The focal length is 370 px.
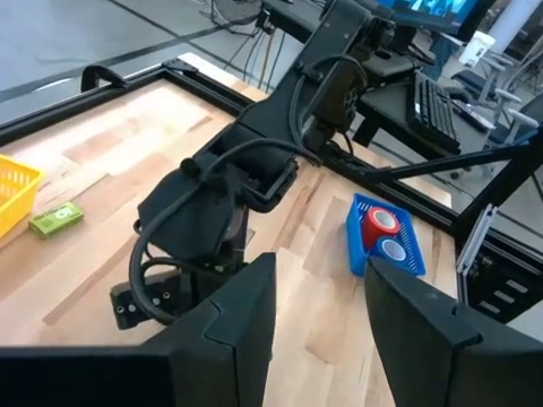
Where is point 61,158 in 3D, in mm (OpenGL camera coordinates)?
(-321, 68, -574)

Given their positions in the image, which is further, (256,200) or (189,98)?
(189,98)

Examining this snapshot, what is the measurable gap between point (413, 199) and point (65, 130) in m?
0.739

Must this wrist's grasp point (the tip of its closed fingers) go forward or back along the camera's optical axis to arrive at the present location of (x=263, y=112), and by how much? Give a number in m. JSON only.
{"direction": "forward", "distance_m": 0.234}

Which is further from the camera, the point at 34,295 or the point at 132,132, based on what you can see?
the point at 132,132

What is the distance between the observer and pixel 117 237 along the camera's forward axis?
0.509m

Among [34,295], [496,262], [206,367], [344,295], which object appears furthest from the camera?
[496,262]

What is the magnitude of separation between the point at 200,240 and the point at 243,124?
0.406 ft

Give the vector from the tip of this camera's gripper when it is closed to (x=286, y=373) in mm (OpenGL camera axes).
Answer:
(4, -192, -344)

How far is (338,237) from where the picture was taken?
68.2cm

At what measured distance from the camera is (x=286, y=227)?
0.648 m

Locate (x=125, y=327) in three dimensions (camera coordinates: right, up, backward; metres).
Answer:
(-0.122, -0.104, -0.310)

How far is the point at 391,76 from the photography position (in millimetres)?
1226

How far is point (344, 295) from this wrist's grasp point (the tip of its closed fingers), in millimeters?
500

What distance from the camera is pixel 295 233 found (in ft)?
2.115

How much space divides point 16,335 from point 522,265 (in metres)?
0.950

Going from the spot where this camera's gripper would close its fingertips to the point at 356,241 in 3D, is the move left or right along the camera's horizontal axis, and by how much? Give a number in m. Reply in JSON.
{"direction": "right", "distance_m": 0.134}

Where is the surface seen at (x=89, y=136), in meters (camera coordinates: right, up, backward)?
(-0.308, 0.115, -0.637)

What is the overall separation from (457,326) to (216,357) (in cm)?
4.2

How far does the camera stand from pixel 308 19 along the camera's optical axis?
1.182 m

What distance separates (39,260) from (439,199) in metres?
0.883

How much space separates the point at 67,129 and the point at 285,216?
398 millimetres

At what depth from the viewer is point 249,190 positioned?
0.314 metres

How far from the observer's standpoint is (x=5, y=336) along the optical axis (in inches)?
14.89

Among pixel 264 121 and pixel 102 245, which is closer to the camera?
pixel 264 121

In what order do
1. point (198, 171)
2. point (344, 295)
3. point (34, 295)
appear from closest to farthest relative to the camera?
1. point (198, 171)
2. point (34, 295)
3. point (344, 295)

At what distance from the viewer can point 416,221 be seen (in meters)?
0.842
